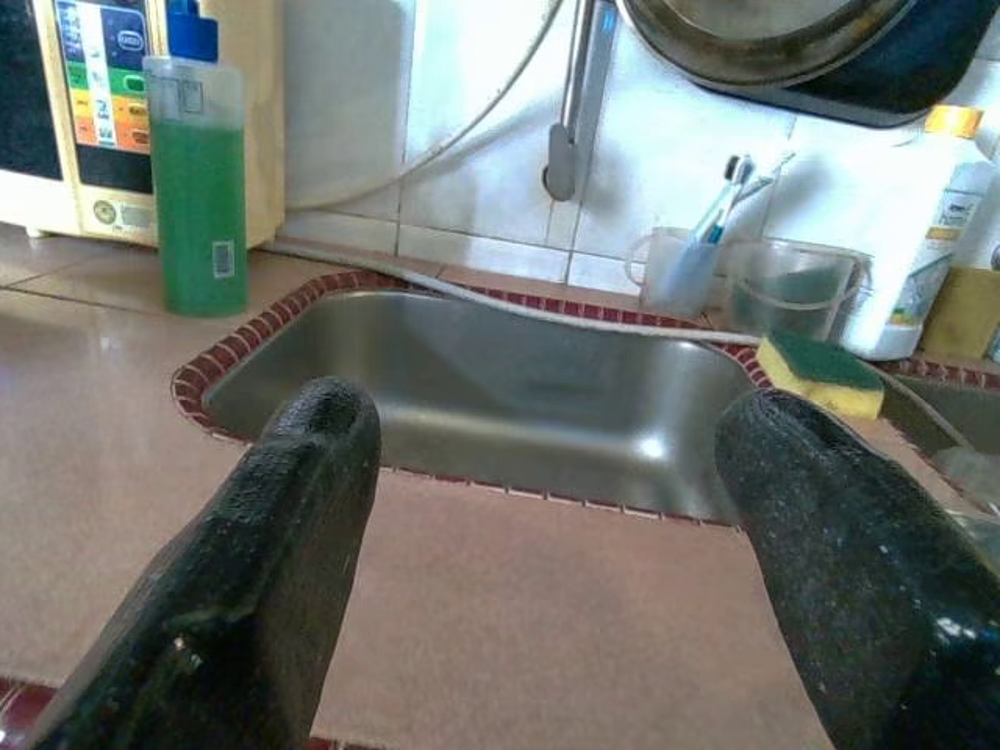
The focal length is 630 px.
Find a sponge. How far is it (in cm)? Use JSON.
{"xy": [821, 375], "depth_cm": 47.1}
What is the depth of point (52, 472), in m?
0.277
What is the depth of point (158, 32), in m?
0.452
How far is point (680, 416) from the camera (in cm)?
61.9
